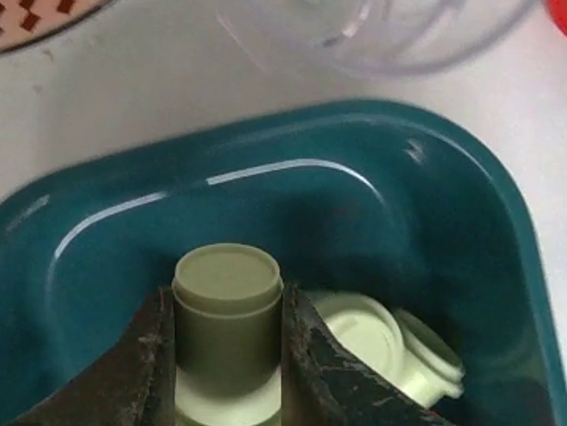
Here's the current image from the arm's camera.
Which of the spot at pixel <80, 193> or the spot at pixel <43, 156> is the shorter distance from the camera? Tell me briefly.
It's the spot at pixel <80, 193>.
Which of the spot at pixel <407, 355> or the spot at pixel <516, 139> is the shorter distance from the camera? Tell me briefly.
It's the spot at pixel <407, 355>.
Which of the spot at pixel <29, 110> or the spot at pixel <464, 132> is the shorter distance from the camera? Tell me briefly.
It's the spot at pixel <464, 132>.
Estimate the camera's range to the spot at pixel <289, 40>. Answer in centimeters. Roughly is fine. Tell me briefly.
The depth is 22 cm.
